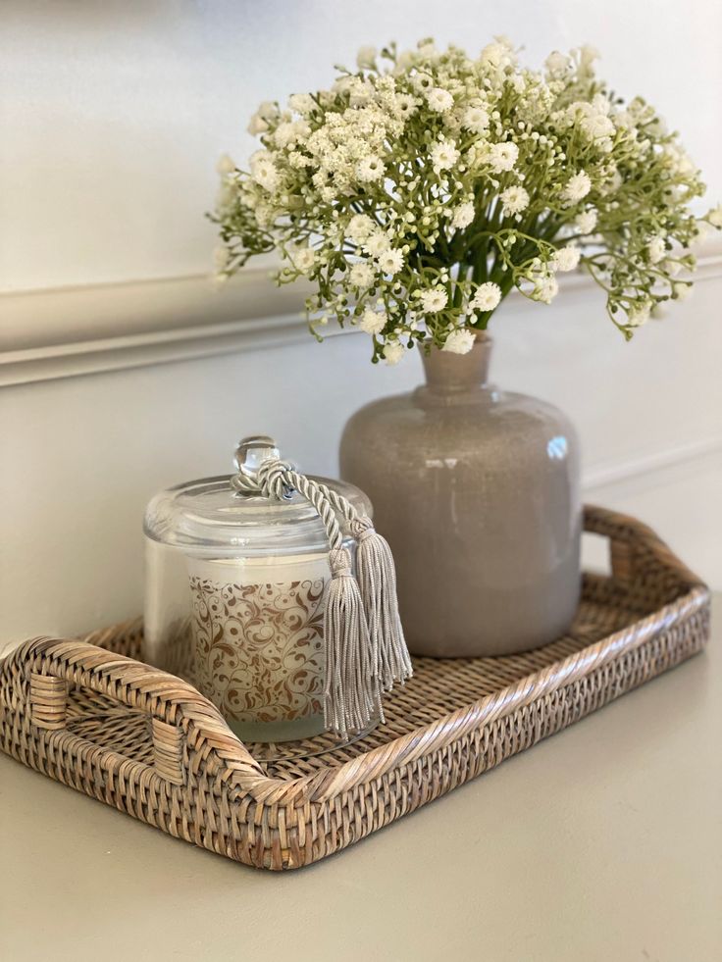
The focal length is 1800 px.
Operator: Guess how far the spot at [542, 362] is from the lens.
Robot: Around 1490 mm
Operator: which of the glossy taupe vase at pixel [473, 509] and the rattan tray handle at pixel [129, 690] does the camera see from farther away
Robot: The glossy taupe vase
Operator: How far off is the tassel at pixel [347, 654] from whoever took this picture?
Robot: Around 960 mm
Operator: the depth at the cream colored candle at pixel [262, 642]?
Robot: Around 991 mm
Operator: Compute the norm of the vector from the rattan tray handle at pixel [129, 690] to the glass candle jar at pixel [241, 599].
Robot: Around 85 mm
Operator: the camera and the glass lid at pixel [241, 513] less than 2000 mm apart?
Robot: Yep
